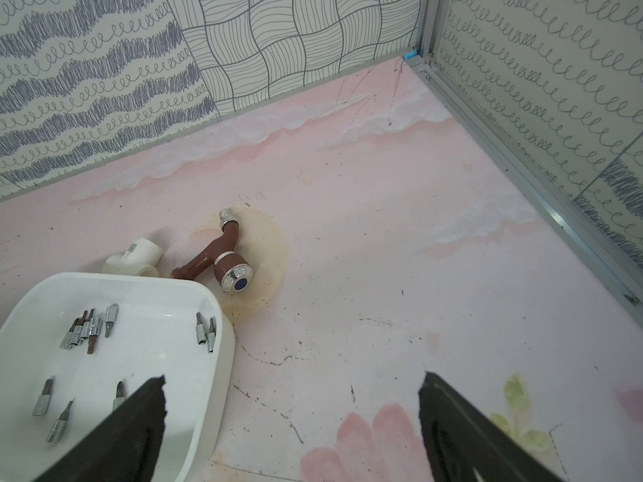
How far to the side of the end effector does the brown tap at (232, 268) lie?
Answer:
63 mm to the left
Report the depth value at the brown tap.
Answer:
~289 mm
